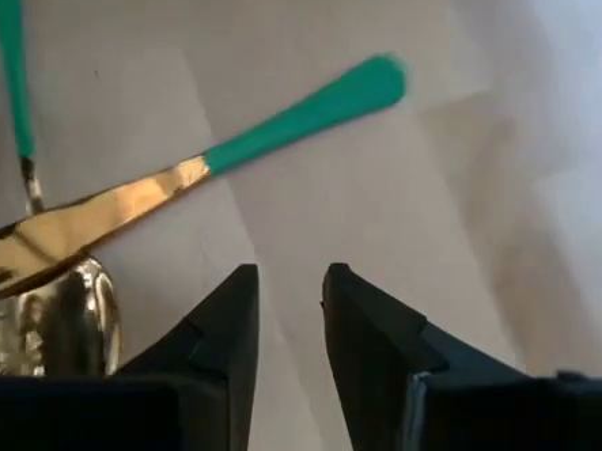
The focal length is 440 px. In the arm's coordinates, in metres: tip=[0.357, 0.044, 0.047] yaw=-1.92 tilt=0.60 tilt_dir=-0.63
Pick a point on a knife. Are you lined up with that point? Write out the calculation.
Knife: at (11, 260)
Where the gripper would land if lowered straight down: (253, 286)
Error right in the image ~ -0.082 m
Error up in the image ~ 0.008 m
Image right, in the arm's axes = (cos(yaw), sin(yaw)) = (cos(-1.92), sin(-1.92)) = (-0.342, -0.940)
Image up, in the arm's axes = (-sin(yaw), cos(yaw)) = (0.940, -0.342)
Move = error right * image right + error up * image up = -0.082 * (-0.342, -0.940) + 0.008 * (0.940, -0.342) = (0.036, 0.074) m
Goal = tip + move = (0.357, 0.044) + (0.036, 0.074) = (0.393, 0.118) m
Length of the move = sqrt(0.036**2 + 0.074**2) = 0.082 m
Lined up (within 0.02 m)? 0.082 >= 0.02, so no
